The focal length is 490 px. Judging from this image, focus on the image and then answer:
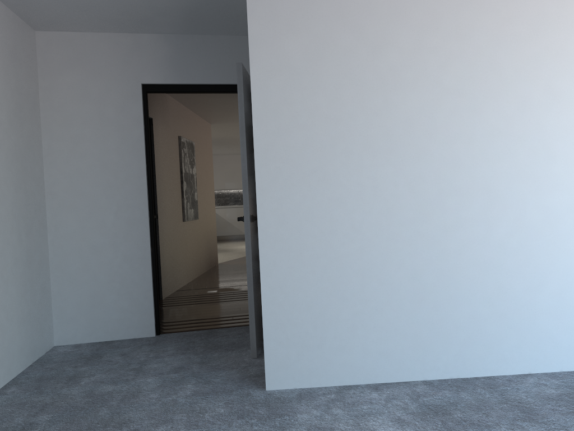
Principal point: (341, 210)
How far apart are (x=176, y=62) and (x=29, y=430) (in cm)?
286

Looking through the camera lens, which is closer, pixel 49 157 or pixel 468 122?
pixel 468 122

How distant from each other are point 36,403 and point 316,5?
2.75 meters

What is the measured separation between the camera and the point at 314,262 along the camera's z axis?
9.25 ft

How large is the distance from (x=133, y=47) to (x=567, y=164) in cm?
341

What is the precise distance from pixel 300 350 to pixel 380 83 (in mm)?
1592

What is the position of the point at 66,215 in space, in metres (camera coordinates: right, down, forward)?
(-2.20, 0.04, 3.95)

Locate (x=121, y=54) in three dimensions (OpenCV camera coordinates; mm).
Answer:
(-1790, -1269, 4018)

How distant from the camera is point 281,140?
2.79 m

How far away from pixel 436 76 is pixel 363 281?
1.25 meters

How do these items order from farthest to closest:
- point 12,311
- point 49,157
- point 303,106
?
point 49,157, point 12,311, point 303,106

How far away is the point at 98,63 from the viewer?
3982 millimetres

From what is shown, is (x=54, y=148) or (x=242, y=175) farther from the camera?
(x=54, y=148)

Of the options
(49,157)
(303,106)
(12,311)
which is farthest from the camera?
(49,157)

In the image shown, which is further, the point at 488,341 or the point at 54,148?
the point at 54,148

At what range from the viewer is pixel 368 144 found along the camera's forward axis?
2821 millimetres

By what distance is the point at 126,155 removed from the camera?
4.04m

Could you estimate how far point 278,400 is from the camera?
267cm

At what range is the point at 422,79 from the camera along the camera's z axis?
2.83m

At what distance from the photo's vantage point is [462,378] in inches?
113

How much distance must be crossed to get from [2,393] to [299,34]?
9.06ft

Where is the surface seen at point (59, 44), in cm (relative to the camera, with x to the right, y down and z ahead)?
(-224, -132, 392)

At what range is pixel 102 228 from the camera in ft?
13.2
